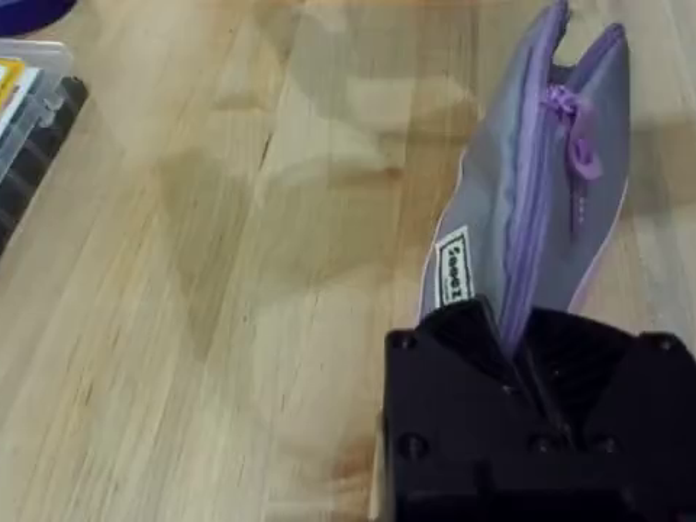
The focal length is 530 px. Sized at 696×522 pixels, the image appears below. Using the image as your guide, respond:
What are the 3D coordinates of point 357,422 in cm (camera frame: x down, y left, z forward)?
(7.9, -0.5, 25.6)

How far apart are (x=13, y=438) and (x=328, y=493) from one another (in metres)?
0.158

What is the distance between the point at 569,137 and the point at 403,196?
0.125 m

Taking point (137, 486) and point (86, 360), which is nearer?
point (137, 486)

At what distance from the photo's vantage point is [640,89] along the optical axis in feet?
1.126

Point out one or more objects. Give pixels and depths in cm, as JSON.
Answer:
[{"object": "fabric", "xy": [529, 189], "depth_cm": 19.4}]

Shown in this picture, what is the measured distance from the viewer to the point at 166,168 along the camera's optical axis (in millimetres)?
346

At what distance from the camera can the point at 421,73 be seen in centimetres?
36.9

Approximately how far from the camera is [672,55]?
0.356 m

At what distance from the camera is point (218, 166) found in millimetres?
344

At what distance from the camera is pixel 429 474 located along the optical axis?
9.9 cm

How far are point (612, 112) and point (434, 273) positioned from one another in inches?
4.02

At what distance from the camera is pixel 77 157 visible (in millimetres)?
358

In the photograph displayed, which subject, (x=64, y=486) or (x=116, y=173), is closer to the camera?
(x=64, y=486)

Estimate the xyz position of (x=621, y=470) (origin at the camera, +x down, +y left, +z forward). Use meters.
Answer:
(0.039, -0.050, 0.094)

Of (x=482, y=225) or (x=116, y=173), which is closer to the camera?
(x=482, y=225)

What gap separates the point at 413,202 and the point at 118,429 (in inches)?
7.85

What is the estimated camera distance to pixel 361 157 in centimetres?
33.7
